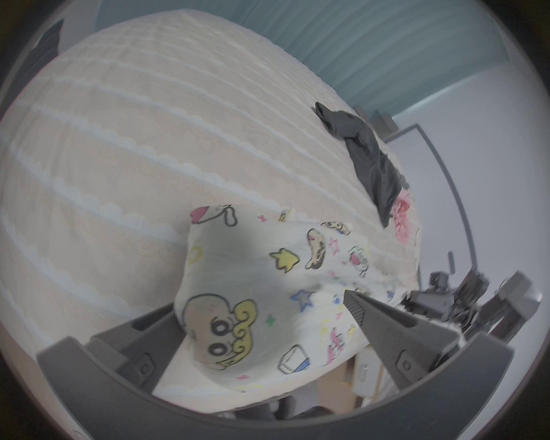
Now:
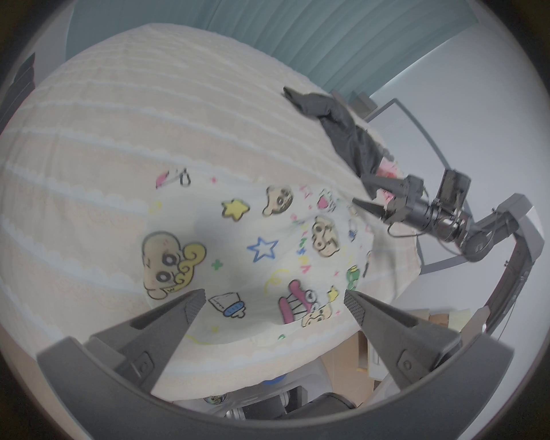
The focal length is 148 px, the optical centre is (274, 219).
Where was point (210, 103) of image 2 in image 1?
[245, 112]
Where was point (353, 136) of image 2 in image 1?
[376, 164]
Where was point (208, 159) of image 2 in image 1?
[240, 181]
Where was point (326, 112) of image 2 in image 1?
[353, 134]
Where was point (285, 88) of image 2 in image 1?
[317, 103]
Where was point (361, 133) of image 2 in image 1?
[384, 160]
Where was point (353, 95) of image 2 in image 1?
[376, 114]
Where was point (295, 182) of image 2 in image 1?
[321, 212]
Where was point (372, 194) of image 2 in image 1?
[385, 222]
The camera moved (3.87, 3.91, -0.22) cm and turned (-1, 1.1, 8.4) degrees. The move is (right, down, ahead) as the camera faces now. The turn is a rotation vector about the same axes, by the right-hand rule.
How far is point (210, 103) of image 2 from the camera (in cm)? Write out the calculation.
In image 1: (245, 112)
Lens distortion: too large to triangulate
Depth by eye ≈ 22.9 cm
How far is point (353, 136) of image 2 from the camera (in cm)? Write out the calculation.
In image 1: (376, 164)
Lens distortion: too large to triangulate
Depth by eye ≈ 42.8 cm
